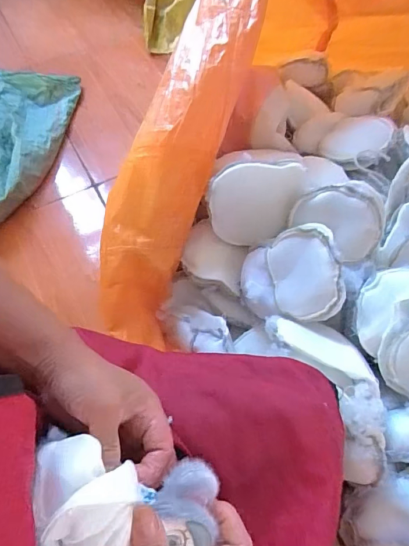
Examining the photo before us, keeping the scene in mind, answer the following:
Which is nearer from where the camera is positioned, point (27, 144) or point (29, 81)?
point (27, 144)

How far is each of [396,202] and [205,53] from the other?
39.5cm

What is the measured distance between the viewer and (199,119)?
60.6cm

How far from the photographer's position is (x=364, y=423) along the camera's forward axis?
1.511 ft

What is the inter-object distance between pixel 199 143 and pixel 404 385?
449 mm

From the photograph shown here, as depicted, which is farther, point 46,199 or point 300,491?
point 46,199

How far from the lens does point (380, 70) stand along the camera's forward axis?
980 millimetres

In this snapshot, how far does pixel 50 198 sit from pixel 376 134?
78.7 centimetres

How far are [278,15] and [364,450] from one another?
83.1cm

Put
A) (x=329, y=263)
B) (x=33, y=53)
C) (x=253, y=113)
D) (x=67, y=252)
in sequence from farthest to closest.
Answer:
(x=33, y=53) > (x=67, y=252) > (x=253, y=113) > (x=329, y=263)

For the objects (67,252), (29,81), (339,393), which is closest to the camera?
(339,393)

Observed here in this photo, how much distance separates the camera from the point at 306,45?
0.92 metres

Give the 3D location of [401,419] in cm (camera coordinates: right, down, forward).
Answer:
(26.0, 19.4, 54.0)

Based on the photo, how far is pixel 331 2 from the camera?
79.5 cm

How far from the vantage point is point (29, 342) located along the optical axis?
31.9 centimetres

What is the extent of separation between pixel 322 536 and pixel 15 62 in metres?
1.65

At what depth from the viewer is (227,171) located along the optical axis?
617mm

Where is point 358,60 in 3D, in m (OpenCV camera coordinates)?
(0.360, -0.496, 0.968)

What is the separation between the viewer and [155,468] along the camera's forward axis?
0.30 m

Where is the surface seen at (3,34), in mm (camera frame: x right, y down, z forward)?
(-708, -837, 1428)

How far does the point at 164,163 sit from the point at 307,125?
0.34 m

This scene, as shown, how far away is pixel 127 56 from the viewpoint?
1469mm

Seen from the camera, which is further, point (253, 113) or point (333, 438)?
point (253, 113)
